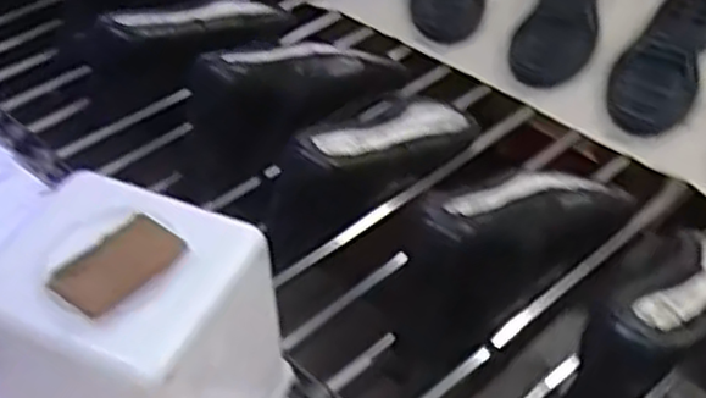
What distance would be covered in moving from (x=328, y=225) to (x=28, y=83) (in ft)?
1.48

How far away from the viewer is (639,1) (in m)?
1.04

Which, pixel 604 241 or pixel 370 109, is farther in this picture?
pixel 370 109

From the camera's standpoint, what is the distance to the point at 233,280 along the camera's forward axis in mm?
509

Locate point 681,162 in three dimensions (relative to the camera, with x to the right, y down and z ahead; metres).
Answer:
(0.325, -0.036, 0.871)

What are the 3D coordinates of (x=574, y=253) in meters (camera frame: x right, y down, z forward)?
(0.194, 0.048, 0.766)

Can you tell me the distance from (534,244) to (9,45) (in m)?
0.71

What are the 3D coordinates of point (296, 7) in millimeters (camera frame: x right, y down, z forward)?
(-71, -242, 1103)

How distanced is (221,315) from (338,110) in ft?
1.37

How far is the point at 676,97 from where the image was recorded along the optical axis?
3.042 ft

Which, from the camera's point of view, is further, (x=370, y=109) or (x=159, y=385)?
(x=370, y=109)

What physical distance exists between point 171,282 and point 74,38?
61.9 centimetres

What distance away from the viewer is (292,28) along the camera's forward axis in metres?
1.04

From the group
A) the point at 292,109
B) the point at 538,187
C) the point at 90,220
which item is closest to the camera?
the point at 90,220

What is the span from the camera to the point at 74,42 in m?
1.02

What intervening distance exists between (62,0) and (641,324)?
783mm

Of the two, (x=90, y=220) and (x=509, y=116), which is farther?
(x=509, y=116)

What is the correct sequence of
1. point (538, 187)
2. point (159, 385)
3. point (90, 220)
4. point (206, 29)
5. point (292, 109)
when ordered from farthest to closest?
point (206, 29)
point (292, 109)
point (538, 187)
point (90, 220)
point (159, 385)

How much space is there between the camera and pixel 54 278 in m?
0.49

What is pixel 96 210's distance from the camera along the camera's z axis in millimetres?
534

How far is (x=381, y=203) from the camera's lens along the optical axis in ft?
2.73

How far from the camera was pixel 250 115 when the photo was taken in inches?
32.19

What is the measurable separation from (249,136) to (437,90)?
24.2cm
